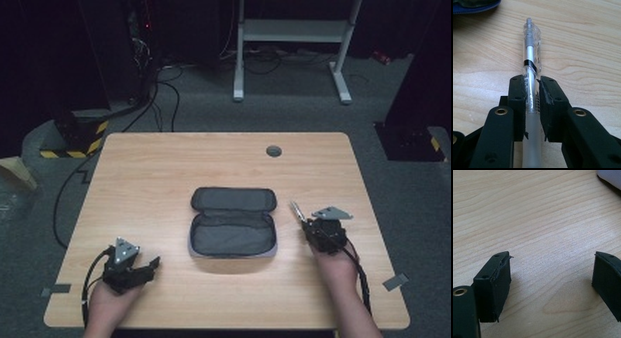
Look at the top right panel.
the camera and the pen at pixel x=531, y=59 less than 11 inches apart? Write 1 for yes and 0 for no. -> 1
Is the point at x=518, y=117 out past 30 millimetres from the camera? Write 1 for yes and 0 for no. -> 1
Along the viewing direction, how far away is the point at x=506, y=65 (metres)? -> 0.136 metres
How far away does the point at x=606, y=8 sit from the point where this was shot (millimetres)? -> 202 millimetres
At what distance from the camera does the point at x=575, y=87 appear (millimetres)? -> 135 millimetres
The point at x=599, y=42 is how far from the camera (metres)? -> 0.168 metres
